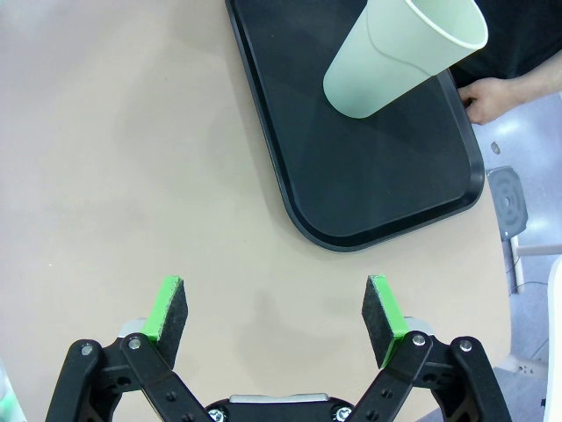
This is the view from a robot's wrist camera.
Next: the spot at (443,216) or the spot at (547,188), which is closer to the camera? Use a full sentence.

Comparing the spot at (443,216) and the spot at (547,188), the smaller distance from the camera belongs to the spot at (443,216).

